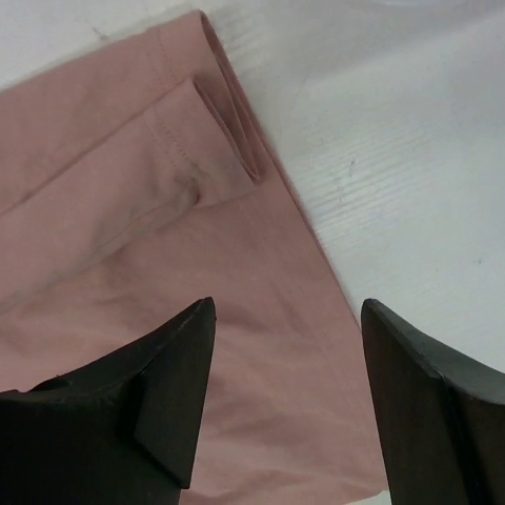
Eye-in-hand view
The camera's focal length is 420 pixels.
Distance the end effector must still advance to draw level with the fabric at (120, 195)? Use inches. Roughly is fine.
3 inches along the approach axis.
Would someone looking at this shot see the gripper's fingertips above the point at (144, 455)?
Yes.
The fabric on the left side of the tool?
yes
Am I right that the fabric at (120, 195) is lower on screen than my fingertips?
No.
